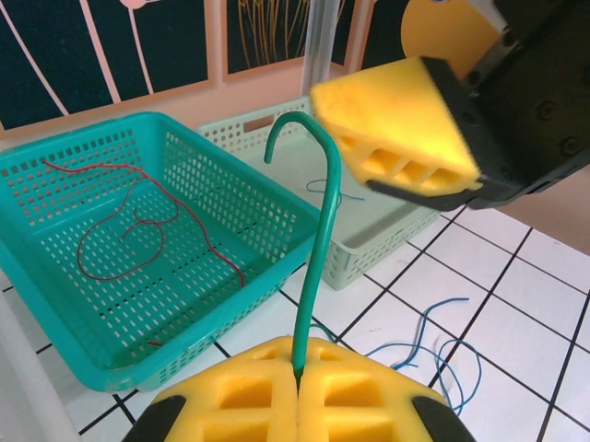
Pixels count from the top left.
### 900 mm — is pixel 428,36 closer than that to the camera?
yes

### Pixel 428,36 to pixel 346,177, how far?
Straight line: 283 mm.

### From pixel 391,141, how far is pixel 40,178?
It's about 481 mm.

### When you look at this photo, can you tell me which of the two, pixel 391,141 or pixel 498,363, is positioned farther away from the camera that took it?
I'd go with pixel 498,363.

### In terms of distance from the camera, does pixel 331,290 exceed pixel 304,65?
no

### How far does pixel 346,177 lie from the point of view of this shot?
It's roughly 637 mm from the lens.

